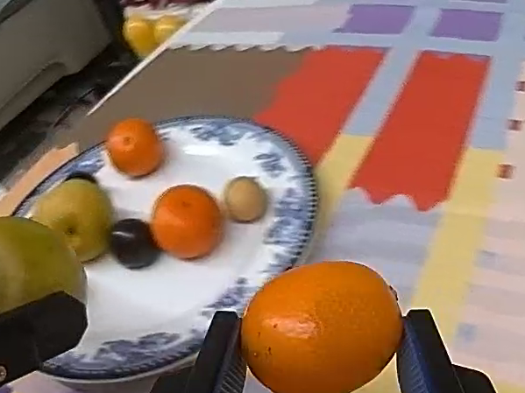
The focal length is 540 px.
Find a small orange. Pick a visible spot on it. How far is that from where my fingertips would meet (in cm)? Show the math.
Where the fingertips would meet: pixel (326, 330), depth ≈ 12.9 cm
Small orange: pixel (188, 224), depth ≈ 28.1 cm
Forward = object depth - fingertip depth = 28.1 - 12.9 = 15.2 cm
Right of the fingertips ≈ -7.2 cm
Down from the fingertips ≈ -1.4 cm
Distance = √(forward² + right² + down²) = √(15.2² + (-7.2)² + (-1.4)²) = 16.9 cm
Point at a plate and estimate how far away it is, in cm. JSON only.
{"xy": [149, 319], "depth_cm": 26.6}
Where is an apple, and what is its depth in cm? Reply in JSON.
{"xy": [8, 263], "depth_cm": 14.9}
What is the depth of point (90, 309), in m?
0.278
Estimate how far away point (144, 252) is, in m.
0.290
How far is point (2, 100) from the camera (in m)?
1.716
